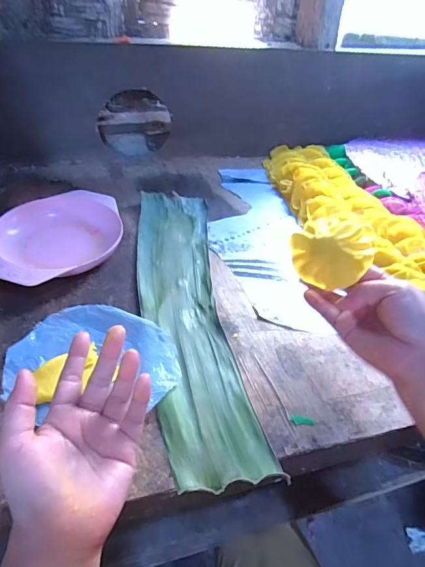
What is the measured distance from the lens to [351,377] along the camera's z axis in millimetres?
391

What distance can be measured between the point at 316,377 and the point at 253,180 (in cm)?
38.8

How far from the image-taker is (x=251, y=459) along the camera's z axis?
318mm

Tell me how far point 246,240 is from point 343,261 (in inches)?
8.71

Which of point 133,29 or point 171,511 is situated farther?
point 133,29

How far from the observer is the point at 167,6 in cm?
72.0

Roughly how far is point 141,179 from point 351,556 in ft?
3.051

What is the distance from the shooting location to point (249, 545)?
1.741 feet

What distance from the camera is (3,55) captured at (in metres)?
0.549

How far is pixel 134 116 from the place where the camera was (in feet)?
2.466

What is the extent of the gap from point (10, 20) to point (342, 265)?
565mm

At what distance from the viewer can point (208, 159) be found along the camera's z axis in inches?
28.37

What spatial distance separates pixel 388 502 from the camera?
1.001 m

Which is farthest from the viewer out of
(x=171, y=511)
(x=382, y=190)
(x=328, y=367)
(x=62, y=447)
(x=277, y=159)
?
(x=277, y=159)

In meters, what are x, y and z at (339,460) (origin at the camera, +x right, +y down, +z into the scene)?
(0.197, 0.275, 0.626)

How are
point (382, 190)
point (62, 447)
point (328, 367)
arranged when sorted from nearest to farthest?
1. point (62, 447)
2. point (328, 367)
3. point (382, 190)

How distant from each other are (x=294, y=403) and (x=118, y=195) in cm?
40.5

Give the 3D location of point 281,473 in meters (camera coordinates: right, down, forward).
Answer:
(0.053, 0.148, 0.313)

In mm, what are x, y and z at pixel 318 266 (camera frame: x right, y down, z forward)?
(94, -15, 358)

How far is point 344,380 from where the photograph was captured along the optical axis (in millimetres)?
388

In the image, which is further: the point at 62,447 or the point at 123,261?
the point at 123,261

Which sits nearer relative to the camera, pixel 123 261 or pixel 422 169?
pixel 123 261

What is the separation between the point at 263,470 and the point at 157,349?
0.477ft
